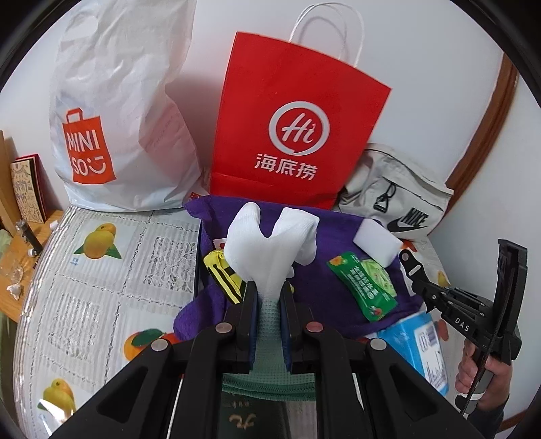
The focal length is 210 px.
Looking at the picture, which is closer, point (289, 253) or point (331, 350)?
point (331, 350)

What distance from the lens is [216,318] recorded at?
0.693 feet

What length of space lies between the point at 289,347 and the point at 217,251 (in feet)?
0.609

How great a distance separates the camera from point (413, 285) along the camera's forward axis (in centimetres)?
21.4

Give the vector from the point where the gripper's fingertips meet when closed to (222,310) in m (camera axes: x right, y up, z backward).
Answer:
(-0.050, -0.051, -0.090)

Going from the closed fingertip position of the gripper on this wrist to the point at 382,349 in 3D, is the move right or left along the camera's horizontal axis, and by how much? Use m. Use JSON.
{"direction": "right", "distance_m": 0.043}

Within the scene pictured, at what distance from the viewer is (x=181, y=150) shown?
25.0 cm

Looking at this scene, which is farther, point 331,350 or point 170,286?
point 170,286

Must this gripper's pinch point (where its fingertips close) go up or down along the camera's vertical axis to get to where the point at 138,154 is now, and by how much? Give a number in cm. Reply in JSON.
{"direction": "up", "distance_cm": 12.3}

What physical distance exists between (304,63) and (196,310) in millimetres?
309

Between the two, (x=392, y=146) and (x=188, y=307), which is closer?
(x=188, y=307)

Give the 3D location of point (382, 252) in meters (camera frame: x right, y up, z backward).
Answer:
(0.194, -0.030, -0.308)

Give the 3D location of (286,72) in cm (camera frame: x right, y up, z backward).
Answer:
(2.5, 20.0, -19.8)

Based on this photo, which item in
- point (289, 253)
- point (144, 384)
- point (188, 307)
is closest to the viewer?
point (144, 384)

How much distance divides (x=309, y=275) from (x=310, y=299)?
4.0cm

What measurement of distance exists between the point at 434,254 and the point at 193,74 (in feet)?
2.417

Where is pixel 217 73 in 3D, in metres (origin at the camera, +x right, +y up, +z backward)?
(-0.084, 0.278, -0.270)

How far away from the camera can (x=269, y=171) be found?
12.31 inches

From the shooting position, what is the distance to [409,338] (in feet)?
0.657

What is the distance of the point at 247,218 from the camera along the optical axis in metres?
0.139

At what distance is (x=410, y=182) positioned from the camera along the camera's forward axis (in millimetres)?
339

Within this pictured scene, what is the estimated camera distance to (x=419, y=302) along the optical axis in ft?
0.901

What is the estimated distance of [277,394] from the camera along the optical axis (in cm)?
9.4

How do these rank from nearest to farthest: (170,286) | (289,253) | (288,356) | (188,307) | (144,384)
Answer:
1. (144,384)
2. (288,356)
3. (289,253)
4. (188,307)
5. (170,286)

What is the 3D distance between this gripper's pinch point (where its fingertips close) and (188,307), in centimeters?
10.2

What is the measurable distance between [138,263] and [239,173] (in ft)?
0.662

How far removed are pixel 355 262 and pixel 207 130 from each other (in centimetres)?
34.7
